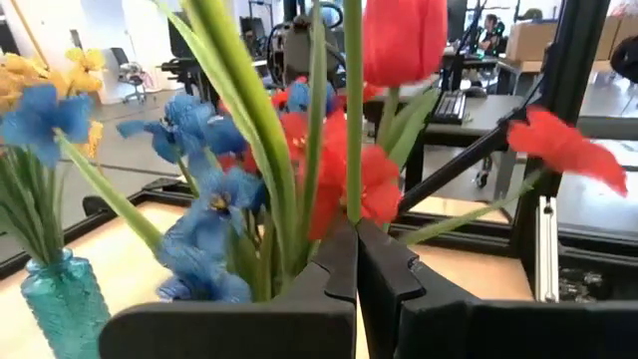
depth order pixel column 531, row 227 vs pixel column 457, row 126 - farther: pixel column 457, row 126
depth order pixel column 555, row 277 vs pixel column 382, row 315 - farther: pixel column 555, row 277
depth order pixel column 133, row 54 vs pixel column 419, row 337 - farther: pixel column 133, row 54
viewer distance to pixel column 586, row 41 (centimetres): 37.1
